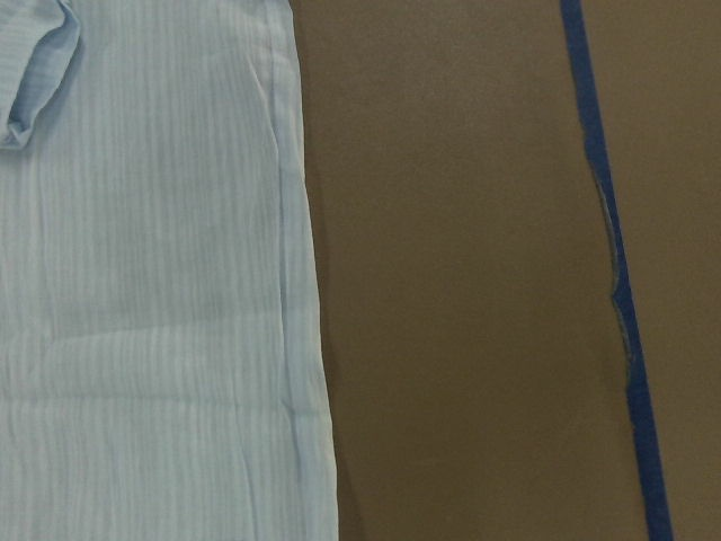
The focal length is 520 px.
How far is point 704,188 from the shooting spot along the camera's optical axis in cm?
23.0

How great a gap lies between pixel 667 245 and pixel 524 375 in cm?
8.5

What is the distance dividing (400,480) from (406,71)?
0.608ft

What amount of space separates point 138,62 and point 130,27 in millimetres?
19

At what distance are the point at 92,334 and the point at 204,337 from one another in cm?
5.2

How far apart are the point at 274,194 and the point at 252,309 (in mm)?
53

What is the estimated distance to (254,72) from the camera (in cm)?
24.5

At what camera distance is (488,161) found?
0.24 meters

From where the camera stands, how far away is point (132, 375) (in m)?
0.23

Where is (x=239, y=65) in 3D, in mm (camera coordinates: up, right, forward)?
(96, -58, 245)

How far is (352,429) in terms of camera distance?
0.23 m

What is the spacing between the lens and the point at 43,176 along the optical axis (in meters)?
0.25

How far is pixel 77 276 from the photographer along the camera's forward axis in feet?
0.79

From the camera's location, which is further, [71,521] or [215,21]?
[215,21]

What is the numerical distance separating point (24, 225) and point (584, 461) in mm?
273

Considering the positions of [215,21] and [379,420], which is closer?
[379,420]

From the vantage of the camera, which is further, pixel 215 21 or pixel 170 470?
pixel 215 21

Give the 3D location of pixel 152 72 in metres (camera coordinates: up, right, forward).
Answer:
(0.093, -0.100, 0.247)

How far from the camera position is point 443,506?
22.0 cm

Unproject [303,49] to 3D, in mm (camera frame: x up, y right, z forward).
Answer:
(106, -28, 251)

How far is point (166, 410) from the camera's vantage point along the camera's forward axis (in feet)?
0.75
